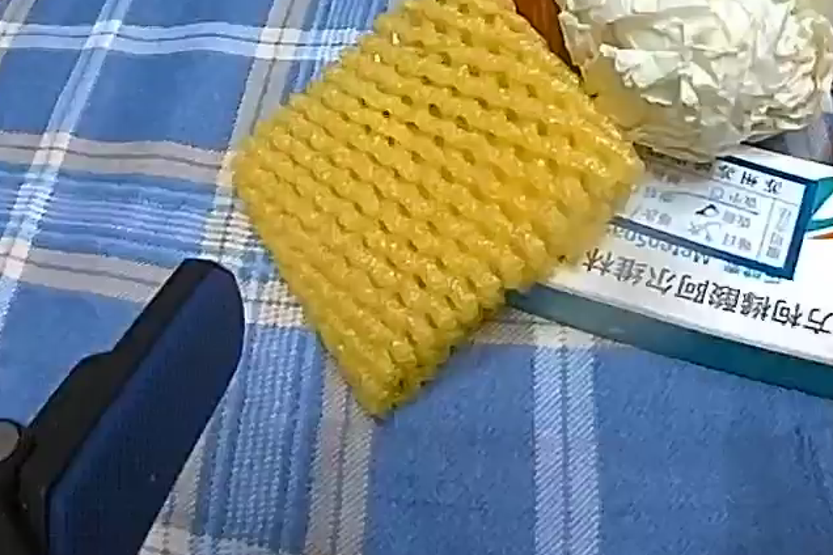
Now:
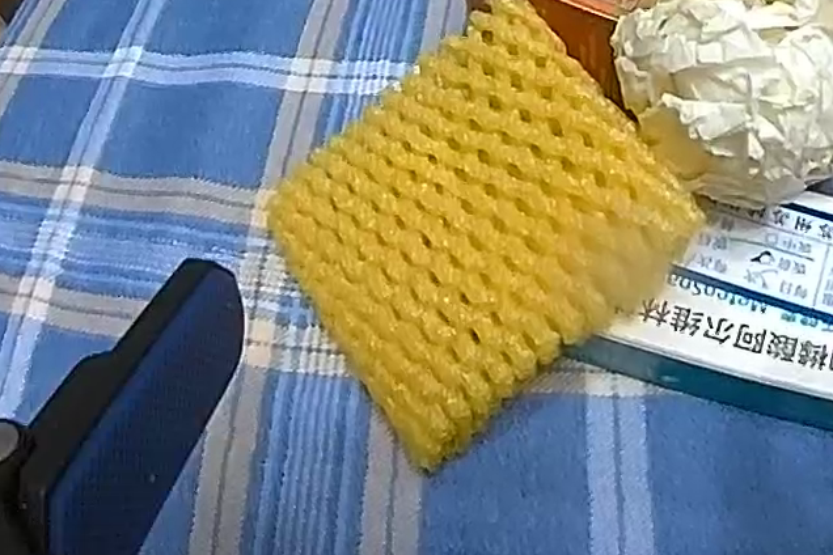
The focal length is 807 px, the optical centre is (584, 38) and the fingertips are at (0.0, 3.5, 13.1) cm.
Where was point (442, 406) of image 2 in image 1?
[387, 350]
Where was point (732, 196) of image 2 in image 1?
[674, 148]
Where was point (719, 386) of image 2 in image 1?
[664, 337]
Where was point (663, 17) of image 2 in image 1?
out of view
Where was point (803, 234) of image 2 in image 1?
[749, 189]
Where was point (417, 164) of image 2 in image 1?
[371, 119]
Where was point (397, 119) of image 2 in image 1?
[354, 77]
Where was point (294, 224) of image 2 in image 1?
[255, 180]
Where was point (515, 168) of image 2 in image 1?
[463, 121]
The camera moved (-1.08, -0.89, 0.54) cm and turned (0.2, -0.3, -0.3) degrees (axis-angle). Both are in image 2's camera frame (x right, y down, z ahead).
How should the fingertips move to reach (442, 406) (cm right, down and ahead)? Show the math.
Same point in image 1: (387, 350)
Lens distortion: too large to triangulate
Depth ≈ 14.4 cm
Right of the camera ≈ -2.8 cm
Down from the camera ≈ 7.2 cm
From the fingertips = (right, down, depth) - fingertips = (-2.8, 7.2, 14.4) - (0.0, 3.5, 13.1) = (-2.8, 3.7, 1.3) cm
Between the fingers? no
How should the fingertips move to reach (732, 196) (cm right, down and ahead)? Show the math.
Same point in image 1: (674, 148)
Lens distortion: small
With the camera's turn undone = (674, 148) rotated by (-0.2, 0.3, 0.3) degrees = (678, 151)
Shift in x = 678 - 732 = -54 px
Pixels from centre = 678 - 584 = 94 px
Depth = (focal length × move right - pixels from centre × move ahead) / shift = (807 × (-1.08) - 94 × 0.54) / (-54) = (-871.56 - 50.76) / (-54) = -922.32 / (-54) = 17.1 cm
Right of the camera ≈ 3.2 cm
Down from the camera ≈ 3.5 cm
From the fingertips = (right, down, depth) - fingertips = (3.2, 3.5, 17.1) - (0.0, 3.5, 13.1) = (3.2, 0.0, 4.0) cm
Between the fingers? no
